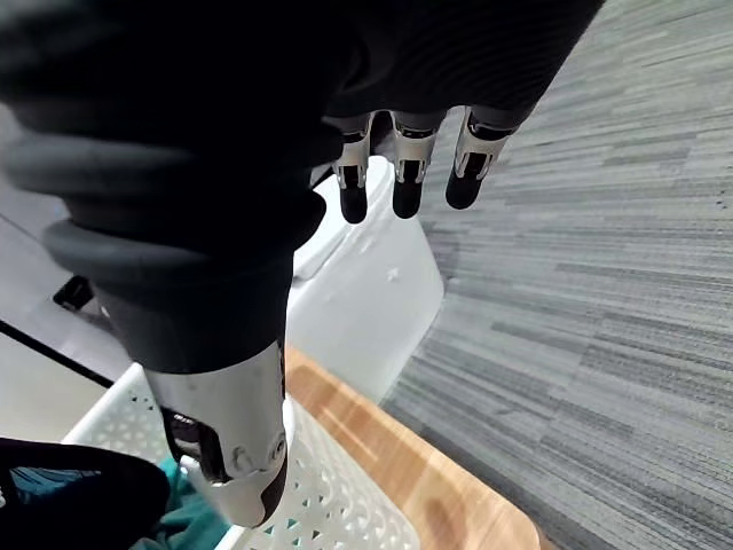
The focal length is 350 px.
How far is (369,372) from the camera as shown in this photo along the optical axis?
840mm

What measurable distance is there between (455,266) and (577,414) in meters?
0.620

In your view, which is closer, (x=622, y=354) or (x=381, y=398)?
(x=622, y=354)

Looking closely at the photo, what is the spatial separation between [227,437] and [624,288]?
89.2cm

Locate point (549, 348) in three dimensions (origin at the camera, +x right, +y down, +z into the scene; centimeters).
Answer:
(41.3, 13.2, 74.5)

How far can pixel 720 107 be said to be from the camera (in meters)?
0.896

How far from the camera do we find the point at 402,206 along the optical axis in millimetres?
192

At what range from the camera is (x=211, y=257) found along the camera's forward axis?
50 mm

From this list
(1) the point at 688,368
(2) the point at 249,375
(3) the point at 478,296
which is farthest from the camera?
(3) the point at 478,296

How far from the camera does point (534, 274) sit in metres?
0.914

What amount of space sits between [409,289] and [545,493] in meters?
0.512

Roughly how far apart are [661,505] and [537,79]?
2.187ft

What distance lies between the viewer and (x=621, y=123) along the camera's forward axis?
44.81 inches

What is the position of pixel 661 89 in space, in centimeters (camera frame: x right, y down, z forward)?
(100.7, -65.6, 112.7)

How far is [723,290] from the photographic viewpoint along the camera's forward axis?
2.019ft

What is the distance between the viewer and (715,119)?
882 mm

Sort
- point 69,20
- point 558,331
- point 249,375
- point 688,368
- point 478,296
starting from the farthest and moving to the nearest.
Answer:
point 478,296
point 558,331
point 688,368
point 249,375
point 69,20

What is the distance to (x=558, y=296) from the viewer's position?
81.8 centimetres

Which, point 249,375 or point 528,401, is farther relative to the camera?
point 528,401

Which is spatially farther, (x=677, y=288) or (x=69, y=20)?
(x=677, y=288)

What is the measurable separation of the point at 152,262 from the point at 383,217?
2.642ft

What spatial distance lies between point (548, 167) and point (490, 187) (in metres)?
0.215

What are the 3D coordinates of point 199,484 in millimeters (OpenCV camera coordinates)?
(-32, 40, 70)
